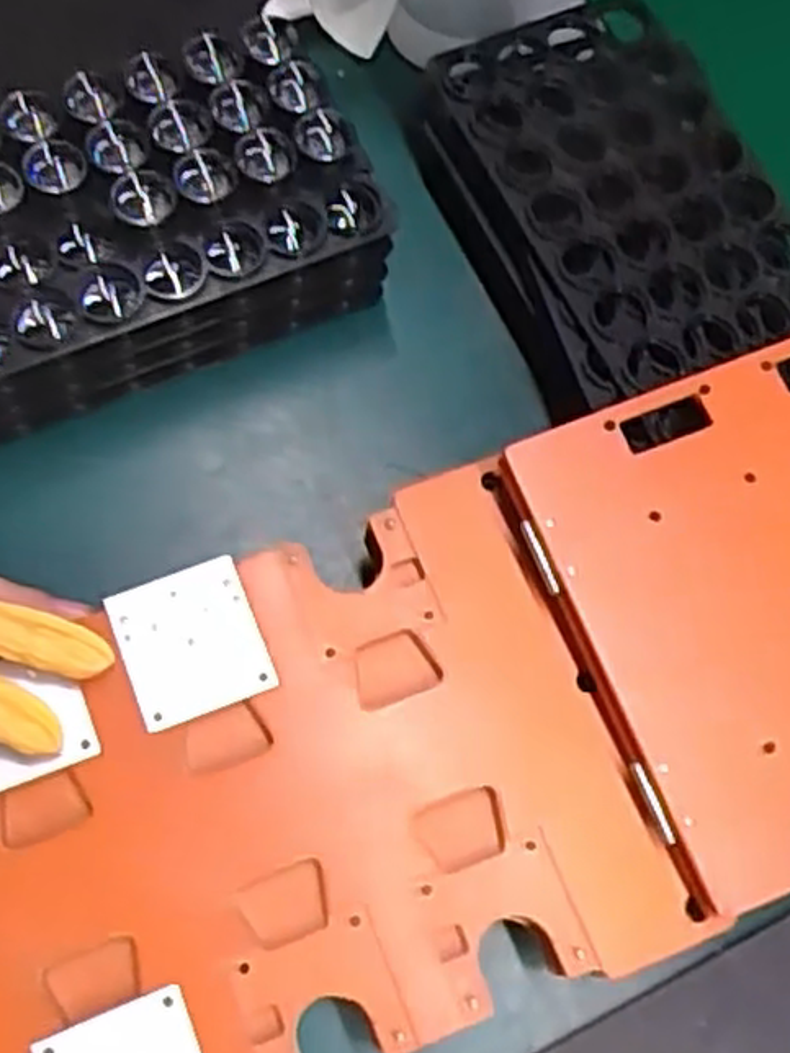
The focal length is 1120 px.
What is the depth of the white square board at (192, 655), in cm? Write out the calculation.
Endpoints: (163, 577), (213, 713)
Physical size ≈ 4.8 cm
Size in the image = √((213 - 163)² + (713 - 577)²) = 145 px
Depth = focal length × physical size / size in the image = 1120 × 4.8 / 145 = 37.1 cm
